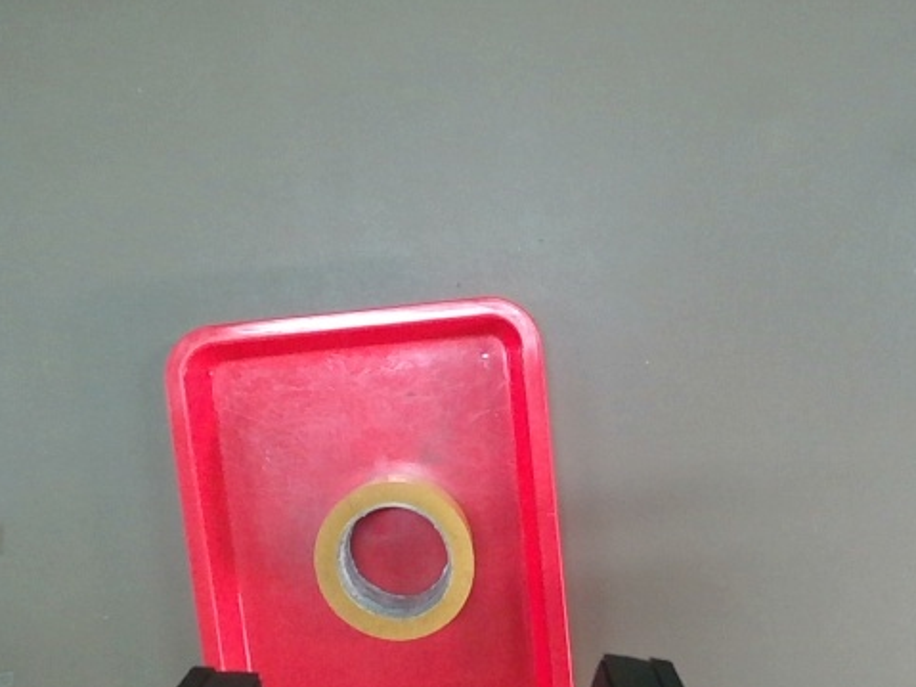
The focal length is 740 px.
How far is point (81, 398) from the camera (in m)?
0.548
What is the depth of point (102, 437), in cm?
55.1
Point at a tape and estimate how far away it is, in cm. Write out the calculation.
Position in the image: (389, 617)
Opposite edges: (393, 479), (393, 640)
Size in pixels = 640 - 479 = 161 px
Real size: about 11.5 cm
Distance from the camera = focal length * real size / size in pixels = 740 * 11.5 / 161 = 52.9 cm
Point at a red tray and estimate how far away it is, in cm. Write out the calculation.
Position in the image: (295, 412)
Opposite edges: (192, 557), (555, 520)
Size in pixels = sqrt((555 - 192)^2 + (557 - 520)^2) = 365 px
Real size: about 26.3 cm
Distance from the camera = focal length * real size / size in pixels = 740 * 26.3 / 365 = 53.3 cm
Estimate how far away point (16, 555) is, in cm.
55.8
